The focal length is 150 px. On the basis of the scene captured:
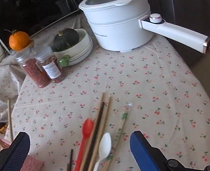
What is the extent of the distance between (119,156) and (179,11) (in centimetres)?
54.1

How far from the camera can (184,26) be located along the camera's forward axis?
526mm

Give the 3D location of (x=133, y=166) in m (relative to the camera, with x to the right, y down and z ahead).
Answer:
(0.059, 0.150, 0.250)

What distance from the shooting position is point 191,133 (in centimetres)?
25.5

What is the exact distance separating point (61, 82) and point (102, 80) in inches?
5.88

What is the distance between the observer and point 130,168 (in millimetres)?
249

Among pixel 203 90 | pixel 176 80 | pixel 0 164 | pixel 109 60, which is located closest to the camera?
pixel 0 164

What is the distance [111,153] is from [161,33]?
0.32 metres

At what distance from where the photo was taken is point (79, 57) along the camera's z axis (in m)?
0.50

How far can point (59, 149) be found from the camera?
31.7 centimetres

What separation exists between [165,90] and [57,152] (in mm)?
299

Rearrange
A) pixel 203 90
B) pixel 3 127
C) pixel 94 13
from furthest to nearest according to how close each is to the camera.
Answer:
pixel 3 127, pixel 94 13, pixel 203 90

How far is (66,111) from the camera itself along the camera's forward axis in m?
0.40

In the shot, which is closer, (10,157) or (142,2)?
(10,157)

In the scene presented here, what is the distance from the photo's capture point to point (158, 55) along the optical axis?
1.441 ft

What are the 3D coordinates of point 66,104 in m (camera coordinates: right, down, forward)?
(-0.108, 0.054, 0.412)

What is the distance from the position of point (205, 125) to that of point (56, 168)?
0.34 m

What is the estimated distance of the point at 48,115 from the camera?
404 millimetres

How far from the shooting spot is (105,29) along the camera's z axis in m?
0.44

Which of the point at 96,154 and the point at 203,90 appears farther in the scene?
the point at 203,90

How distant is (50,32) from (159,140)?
0.63m

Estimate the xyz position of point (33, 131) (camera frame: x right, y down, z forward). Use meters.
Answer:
(-0.201, 0.132, 0.377)

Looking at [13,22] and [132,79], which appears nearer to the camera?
[132,79]
